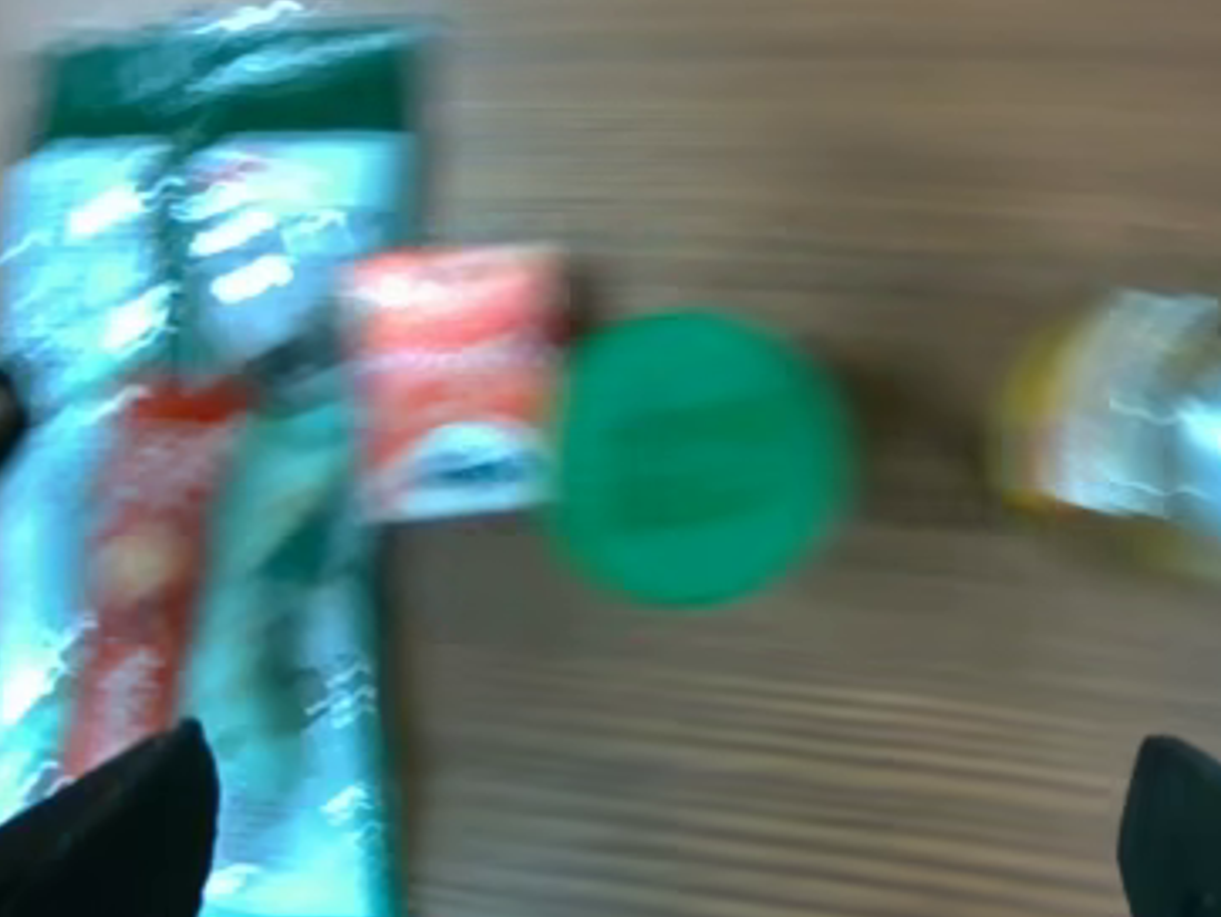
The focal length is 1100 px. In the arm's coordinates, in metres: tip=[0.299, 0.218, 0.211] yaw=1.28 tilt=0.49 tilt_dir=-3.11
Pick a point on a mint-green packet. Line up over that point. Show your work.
Mint-green packet: at (217, 173)
Where the gripper would land: (777, 570)
Gap right in the picture ≈ -0.176 m
Gap up in the picture ≈ 0.105 m
Picture right, in the arm's axes = (cos(yaw), sin(yaw)) = (cos(1.28), sin(1.28)) = (0.287, 0.958)
Picture up, in the arm's axes = (-sin(yaw), cos(yaw)) = (-0.958, 0.287)
Move = gap right × picture right + gap up × picture up = -0.176 × (0.287, 0.958) + 0.105 × (-0.958, 0.287) = (-0.151, -0.138) m
New position = tip + move = (0.299, 0.218) + (-0.151, -0.138) = (0.148, 0.080) m
Length of the move = √((-0.151)² + (-0.138)²) = 0.205 m
Already lined up (within 0.02 m)? 0.205 ≥ 0.02, so no
